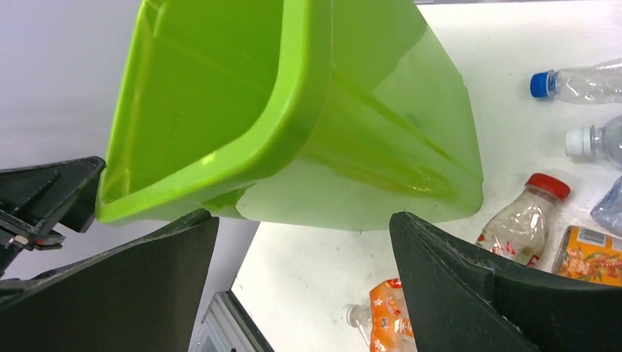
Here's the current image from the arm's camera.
Q1. Name the horizontal direction in the image that the orange label at (588, 262) should be moved to align with the gripper.
A1. left

Q2. The tall lime-green plastic bin at (294, 119) is fixed. To meet it, should the orange label at (588, 262) go farther from the camera or closer to the camera? Reply with one of those two words.
A2. closer

Q3. Taking the tall lime-green plastic bin at (294, 119) as the fixed target, in which direction, right or left, must the orange label at (588, 262) travel within the frame?
A3. left

Q4. In the image, going from the orange label at (588, 262) to the tall lime-green plastic bin at (294, 119), is the direction up or down?
A4. up

